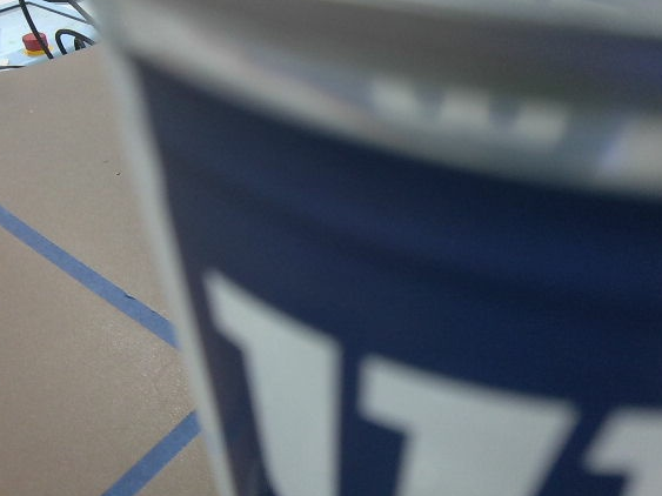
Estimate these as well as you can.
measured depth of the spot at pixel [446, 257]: 12.2 centimetres
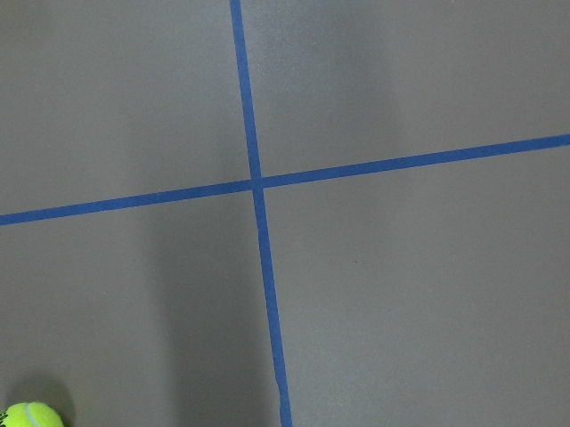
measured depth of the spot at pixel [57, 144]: 40.3 centimetres
